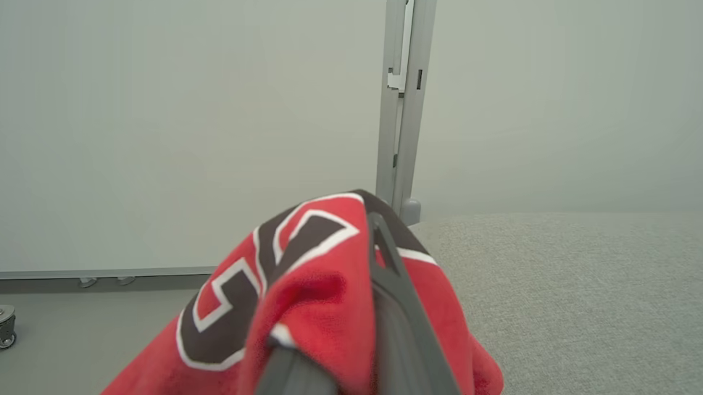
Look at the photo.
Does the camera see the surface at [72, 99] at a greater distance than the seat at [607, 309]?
Yep.
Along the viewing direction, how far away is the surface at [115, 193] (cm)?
68 cm.
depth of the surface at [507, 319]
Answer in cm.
31 cm.
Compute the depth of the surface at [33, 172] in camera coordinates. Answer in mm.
643 mm.
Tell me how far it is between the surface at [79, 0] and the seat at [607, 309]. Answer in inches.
32 in.
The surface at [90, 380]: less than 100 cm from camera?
Yep.
